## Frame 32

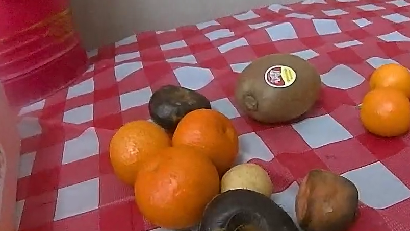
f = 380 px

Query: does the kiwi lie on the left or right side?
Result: Right.
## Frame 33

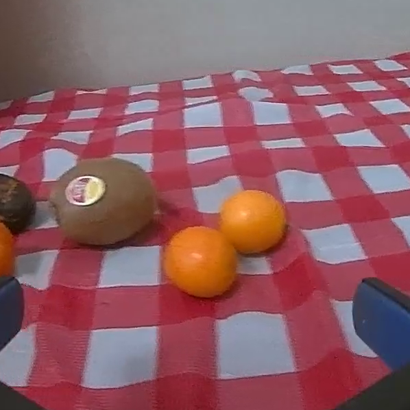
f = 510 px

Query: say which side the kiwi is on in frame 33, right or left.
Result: Left.
